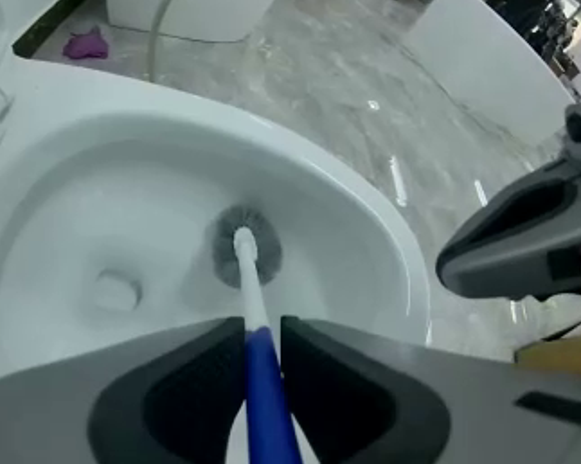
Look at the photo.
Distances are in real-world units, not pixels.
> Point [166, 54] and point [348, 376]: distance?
roughly 100.8 cm
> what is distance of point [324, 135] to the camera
roughly 87.9 cm
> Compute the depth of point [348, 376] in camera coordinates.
roughly 7.3 cm
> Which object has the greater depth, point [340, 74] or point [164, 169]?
point [340, 74]
